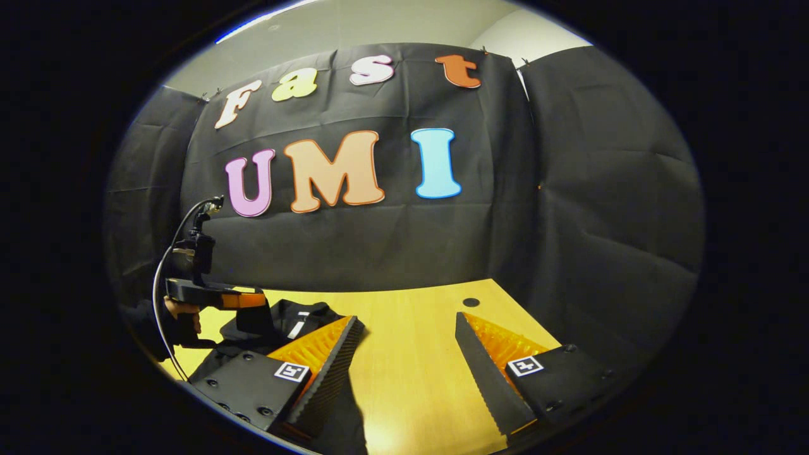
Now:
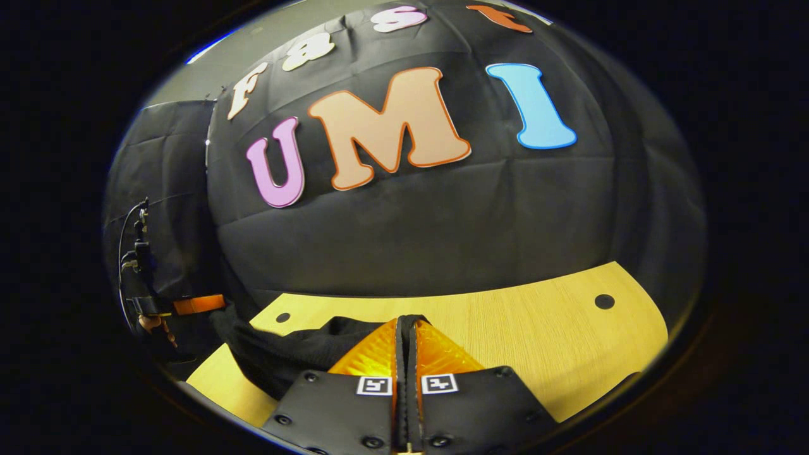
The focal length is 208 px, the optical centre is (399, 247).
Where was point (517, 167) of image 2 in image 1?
[412, 210]
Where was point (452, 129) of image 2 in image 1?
[375, 181]
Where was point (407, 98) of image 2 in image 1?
[350, 155]
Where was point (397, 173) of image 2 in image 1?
[335, 206]
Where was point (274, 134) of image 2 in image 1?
[254, 158]
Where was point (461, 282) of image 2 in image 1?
[369, 285]
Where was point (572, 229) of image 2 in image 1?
[453, 252]
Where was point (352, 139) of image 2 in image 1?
[310, 178]
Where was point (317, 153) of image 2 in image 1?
[284, 181]
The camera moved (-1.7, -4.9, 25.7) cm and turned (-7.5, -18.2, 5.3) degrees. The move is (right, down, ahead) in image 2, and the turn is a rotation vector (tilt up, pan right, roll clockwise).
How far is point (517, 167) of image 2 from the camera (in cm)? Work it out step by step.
Same point in image 1: (412, 210)
Lens distortion: too large to triangulate
Estimated depth ≈ 38.5 cm
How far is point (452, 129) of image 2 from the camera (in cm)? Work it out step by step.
Same point in image 1: (375, 181)
Lens distortion: too large to triangulate
Estimated depth ≈ 38.8 cm
